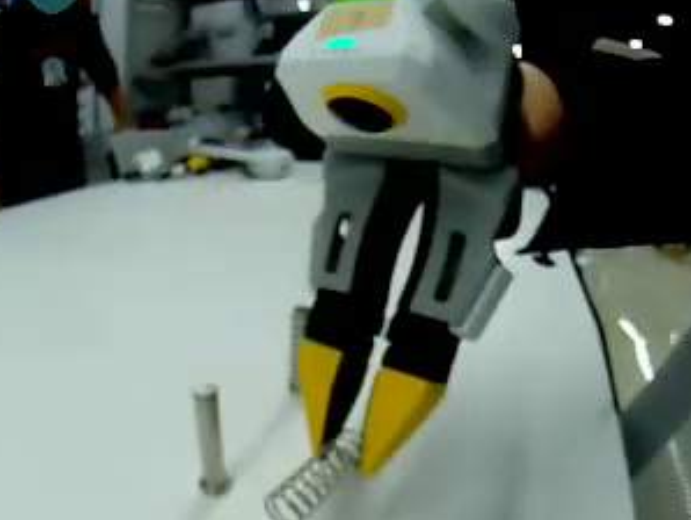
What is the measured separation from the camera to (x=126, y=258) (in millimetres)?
580

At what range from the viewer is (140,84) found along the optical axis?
2561mm

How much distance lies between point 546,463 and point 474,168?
7.26 inches

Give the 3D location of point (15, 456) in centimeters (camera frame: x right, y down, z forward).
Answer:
(-18.9, 10.3, 21.7)

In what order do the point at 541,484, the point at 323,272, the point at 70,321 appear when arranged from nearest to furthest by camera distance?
the point at 323,272 < the point at 541,484 < the point at 70,321

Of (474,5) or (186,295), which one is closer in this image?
(474,5)

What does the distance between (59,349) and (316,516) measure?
261mm

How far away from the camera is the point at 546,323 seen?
46.5 cm

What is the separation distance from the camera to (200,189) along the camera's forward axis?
111.3 centimetres

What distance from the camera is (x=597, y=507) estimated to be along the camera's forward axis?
21.9cm

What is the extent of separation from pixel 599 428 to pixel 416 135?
252mm

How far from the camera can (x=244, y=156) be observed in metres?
1.23

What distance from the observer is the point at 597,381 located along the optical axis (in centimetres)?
35.6

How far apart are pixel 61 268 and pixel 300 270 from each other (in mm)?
299

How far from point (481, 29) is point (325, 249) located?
0.11 meters

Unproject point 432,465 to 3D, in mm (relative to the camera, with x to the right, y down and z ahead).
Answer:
(49, 110, 250)

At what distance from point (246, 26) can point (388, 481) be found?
2679 mm

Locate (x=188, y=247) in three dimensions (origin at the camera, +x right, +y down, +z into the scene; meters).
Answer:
(-0.206, -0.021, 0.632)

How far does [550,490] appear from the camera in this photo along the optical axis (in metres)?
0.23

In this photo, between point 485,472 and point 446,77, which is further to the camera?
point 485,472

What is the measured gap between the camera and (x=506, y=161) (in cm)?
17.2

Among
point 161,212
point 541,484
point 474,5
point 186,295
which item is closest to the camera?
point 474,5

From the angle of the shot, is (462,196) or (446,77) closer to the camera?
(446,77)
